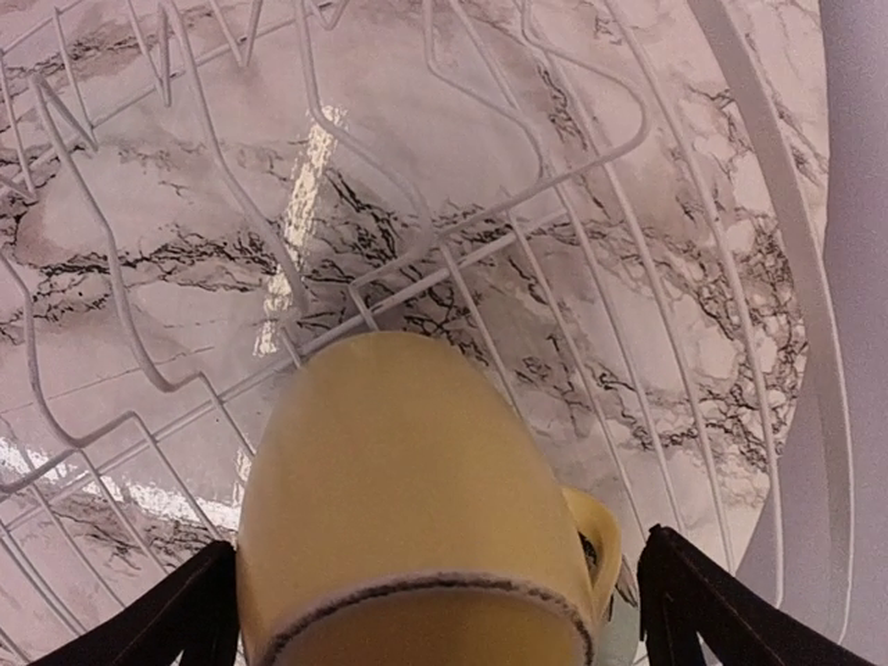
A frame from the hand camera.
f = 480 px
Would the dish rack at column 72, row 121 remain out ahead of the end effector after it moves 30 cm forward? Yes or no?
no
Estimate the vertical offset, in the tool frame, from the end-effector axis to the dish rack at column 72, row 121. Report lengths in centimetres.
Go 10.1 cm up.
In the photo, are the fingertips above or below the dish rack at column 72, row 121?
In the photo, the fingertips are below the dish rack at column 72, row 121.
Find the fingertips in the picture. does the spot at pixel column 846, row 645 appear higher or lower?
In the picture, the spot at pixel column 846, row 645 appears lower than the fingertips.
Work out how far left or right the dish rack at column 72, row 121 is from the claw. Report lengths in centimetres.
Looks like 14.8 cm to the left.
